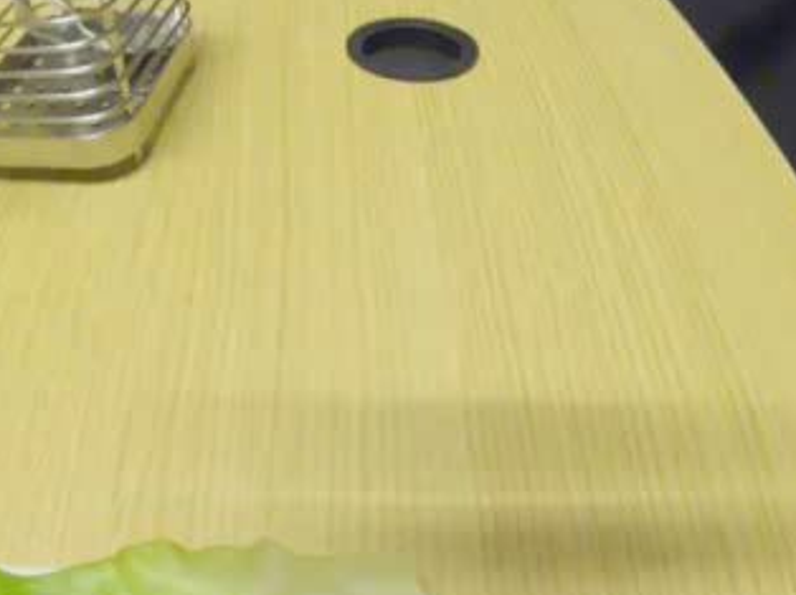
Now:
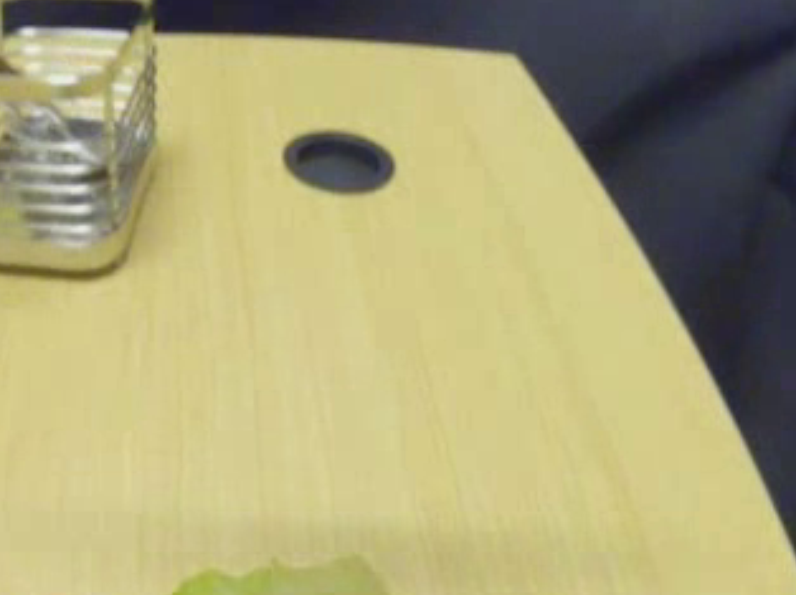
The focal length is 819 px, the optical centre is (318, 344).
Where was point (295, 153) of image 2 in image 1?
[360, 42]
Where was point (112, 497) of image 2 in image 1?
[91, 423]
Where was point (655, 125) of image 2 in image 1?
[792, 36]
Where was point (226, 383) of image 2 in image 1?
[249, 288]
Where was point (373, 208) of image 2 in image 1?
[449, 94]
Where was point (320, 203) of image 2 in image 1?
[386, 92]
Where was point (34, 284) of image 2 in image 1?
[43, 187]
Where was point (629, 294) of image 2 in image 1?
[761, 192]
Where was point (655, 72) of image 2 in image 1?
out of view
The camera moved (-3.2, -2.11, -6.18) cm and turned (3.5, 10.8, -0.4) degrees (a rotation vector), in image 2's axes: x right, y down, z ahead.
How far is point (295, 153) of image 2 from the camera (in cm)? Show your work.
In image 1: (360, 42)
Lens distortion: too large to triangulate
Depth ≈ 40.1 cm
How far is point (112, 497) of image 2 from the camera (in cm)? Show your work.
In image 1: (91, 423)
Lens distortion: too large to triangulate
Depth ≈ 25.7 cm
